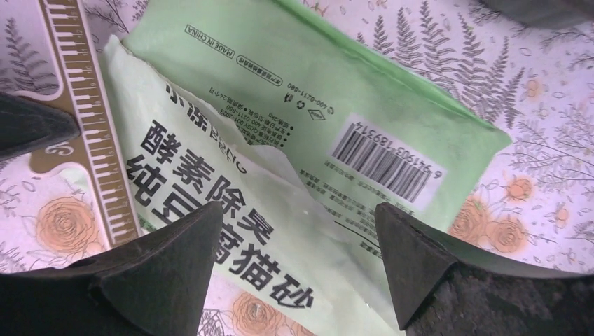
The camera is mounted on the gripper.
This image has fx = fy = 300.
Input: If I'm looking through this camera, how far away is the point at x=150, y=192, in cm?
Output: about 19 cm
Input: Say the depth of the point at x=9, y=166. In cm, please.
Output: about 20 cm
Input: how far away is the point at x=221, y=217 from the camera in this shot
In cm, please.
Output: about 15 cm
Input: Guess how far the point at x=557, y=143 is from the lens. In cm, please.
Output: about 24 cm
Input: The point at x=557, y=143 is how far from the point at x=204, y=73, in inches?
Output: about 11 in
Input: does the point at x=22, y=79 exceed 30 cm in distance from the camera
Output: no
